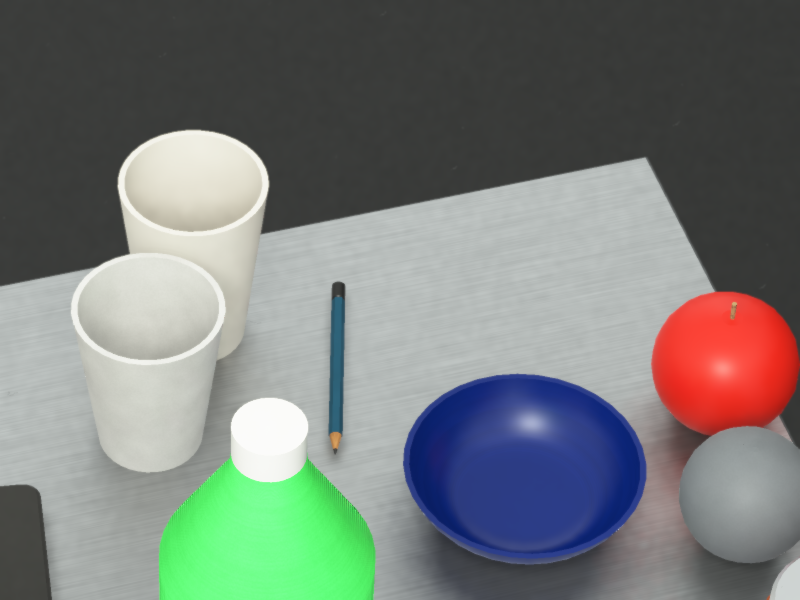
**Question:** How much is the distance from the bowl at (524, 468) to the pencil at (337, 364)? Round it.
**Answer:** Around 0.1 m

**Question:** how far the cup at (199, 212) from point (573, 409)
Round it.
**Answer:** Around 0.2 m

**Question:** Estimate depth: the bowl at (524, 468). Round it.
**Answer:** Around 1.8 m

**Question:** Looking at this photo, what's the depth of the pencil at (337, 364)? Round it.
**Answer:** Around 1.9 m

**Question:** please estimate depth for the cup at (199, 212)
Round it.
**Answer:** Around 1.9 m

